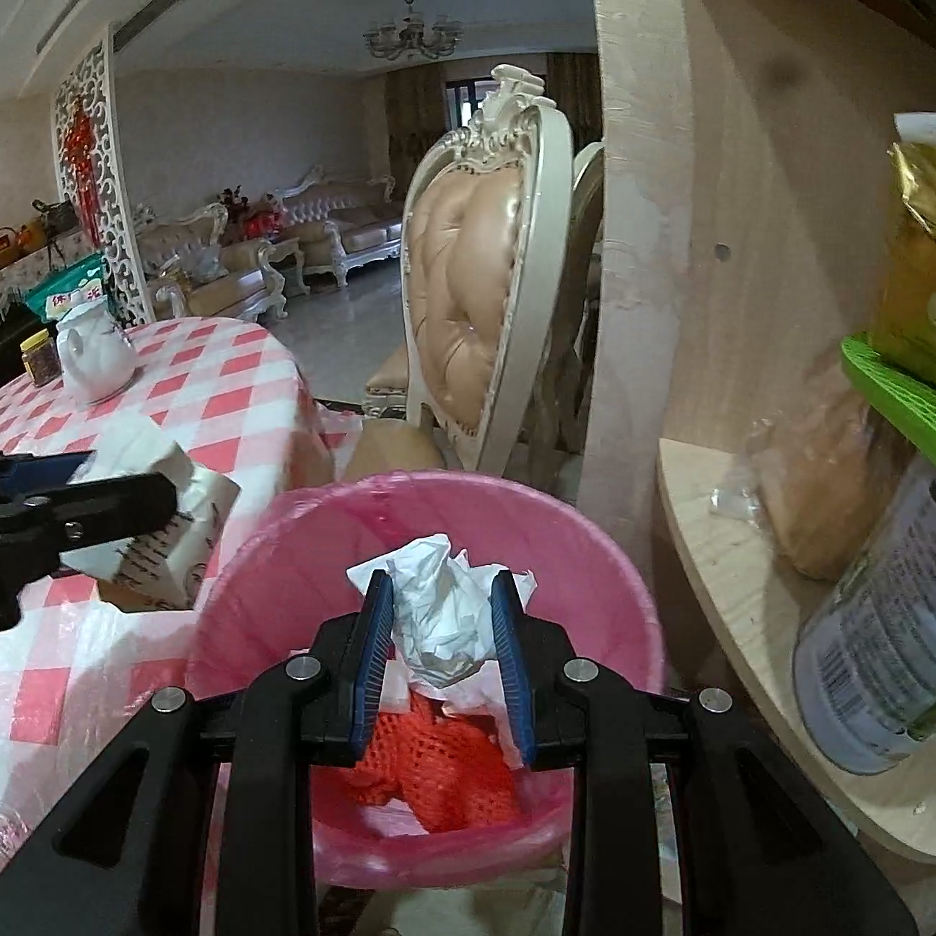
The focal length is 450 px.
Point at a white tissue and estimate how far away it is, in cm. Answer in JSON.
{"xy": [444, 633], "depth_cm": 13.2}
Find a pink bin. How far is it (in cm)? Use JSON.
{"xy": [283, 584], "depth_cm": 26.5}
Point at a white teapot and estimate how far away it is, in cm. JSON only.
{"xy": [99, 356], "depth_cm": 47.0}
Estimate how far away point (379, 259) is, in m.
4.434
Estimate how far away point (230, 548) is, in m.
0.272
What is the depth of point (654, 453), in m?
0.322
